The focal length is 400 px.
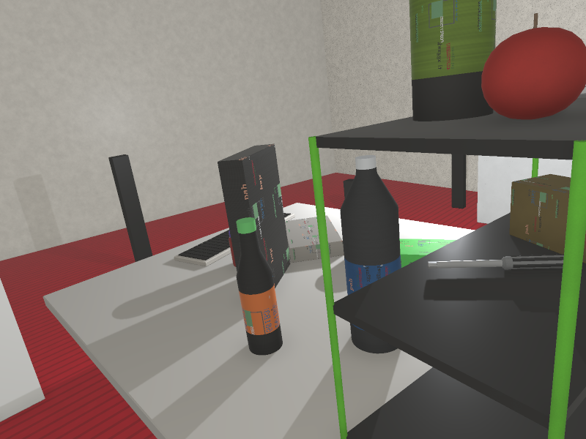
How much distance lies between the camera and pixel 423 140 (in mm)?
282

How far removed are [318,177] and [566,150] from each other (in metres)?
0.213

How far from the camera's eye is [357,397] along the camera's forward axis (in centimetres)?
55.7

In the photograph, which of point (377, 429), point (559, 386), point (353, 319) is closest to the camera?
point (559, 386)

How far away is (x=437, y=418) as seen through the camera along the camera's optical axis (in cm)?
49.4

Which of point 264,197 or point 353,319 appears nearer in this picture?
point 353,319

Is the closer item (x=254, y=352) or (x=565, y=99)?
(x=565, y=99)

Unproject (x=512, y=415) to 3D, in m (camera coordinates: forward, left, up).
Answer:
(0.484, -0.266, -0.238)

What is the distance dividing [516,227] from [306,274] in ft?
1.668

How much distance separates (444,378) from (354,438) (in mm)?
163

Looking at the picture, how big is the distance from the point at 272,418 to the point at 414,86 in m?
0.450

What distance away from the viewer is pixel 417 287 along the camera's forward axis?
1.459 feet

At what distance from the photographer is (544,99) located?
0.280m

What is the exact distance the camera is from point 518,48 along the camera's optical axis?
0.917ft

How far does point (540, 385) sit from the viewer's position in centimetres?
28.8

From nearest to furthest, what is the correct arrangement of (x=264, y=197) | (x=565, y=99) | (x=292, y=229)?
(x=565, y=99)
(x=264, y=197)
(x=292, y=229)

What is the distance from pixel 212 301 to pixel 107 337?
0.707ft

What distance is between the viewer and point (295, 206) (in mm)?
1542

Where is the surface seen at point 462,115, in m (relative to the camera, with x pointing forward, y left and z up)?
(0.371, -0.157, 0.097)

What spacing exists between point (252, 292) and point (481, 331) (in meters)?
0.367

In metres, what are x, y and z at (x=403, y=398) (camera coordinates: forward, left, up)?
(0.532, -0.147, -0.238)

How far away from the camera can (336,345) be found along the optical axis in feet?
1.459

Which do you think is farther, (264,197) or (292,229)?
(292,229)
